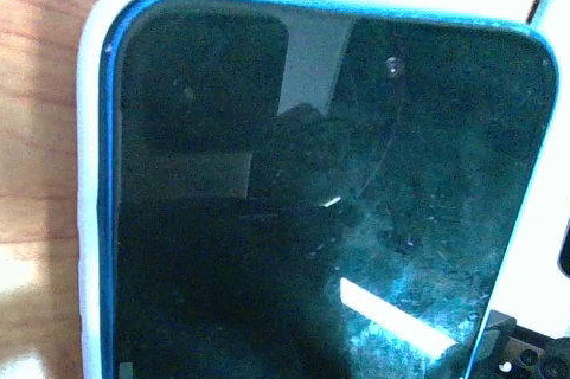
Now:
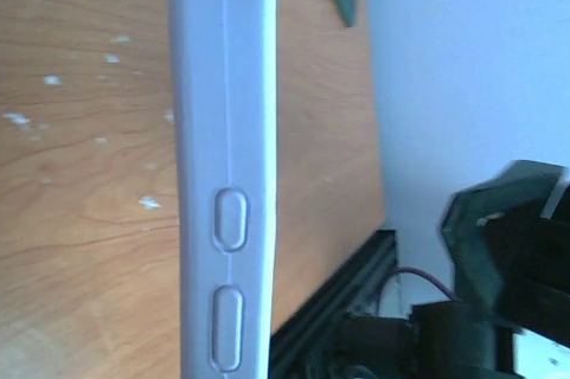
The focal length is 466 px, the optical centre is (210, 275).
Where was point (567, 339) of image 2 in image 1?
moved
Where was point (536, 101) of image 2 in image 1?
out of view
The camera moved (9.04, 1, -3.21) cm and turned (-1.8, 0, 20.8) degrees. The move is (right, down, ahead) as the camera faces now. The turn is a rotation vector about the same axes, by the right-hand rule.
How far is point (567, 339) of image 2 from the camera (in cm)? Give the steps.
In image 1: it moved, so can't triangulate
Depth by eye ≈ 18.7 cm
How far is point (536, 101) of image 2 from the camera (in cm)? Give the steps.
In image 1: out of view, so can't triangulate
Depth by eye ≈ 57.3 cm
